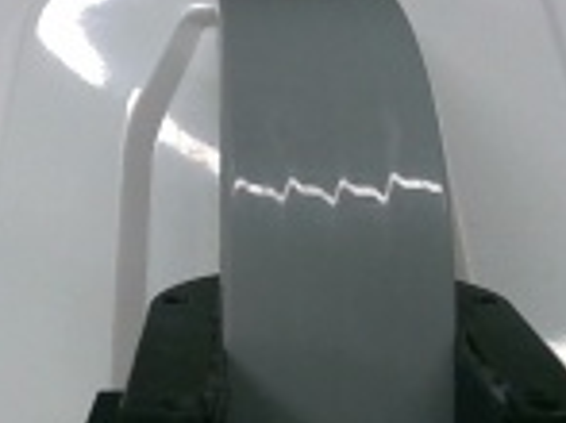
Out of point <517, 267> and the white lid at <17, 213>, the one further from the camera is the white lid at <17, 213>.
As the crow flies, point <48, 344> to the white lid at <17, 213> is 31 mm.
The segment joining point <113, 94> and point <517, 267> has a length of 84 mm.
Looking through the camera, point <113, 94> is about 164 mm away.
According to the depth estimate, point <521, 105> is 149 mm from the camera.
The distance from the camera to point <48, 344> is 126 mm.
